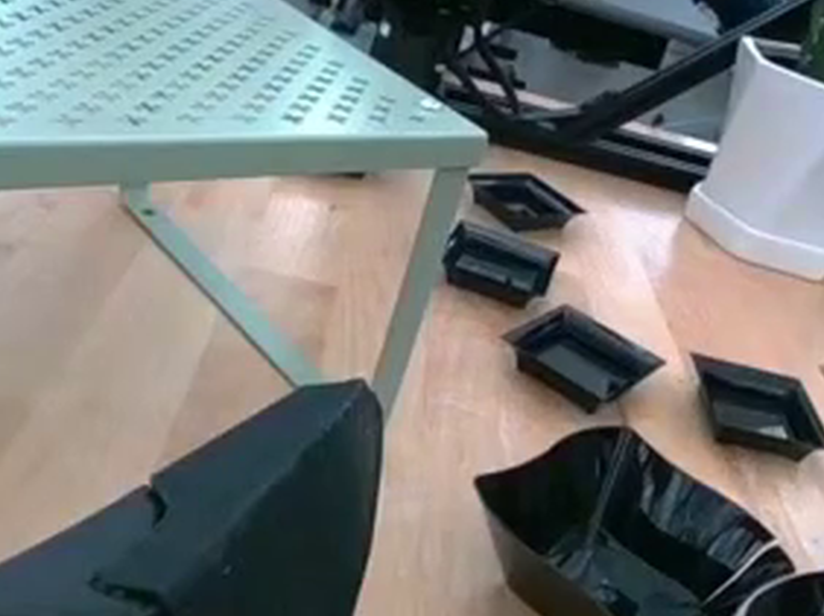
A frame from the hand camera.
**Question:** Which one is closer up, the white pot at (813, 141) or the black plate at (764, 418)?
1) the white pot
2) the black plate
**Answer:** 2

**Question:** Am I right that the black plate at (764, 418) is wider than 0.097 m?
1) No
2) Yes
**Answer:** 1

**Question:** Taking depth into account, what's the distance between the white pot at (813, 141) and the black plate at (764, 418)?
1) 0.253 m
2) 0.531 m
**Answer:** 1

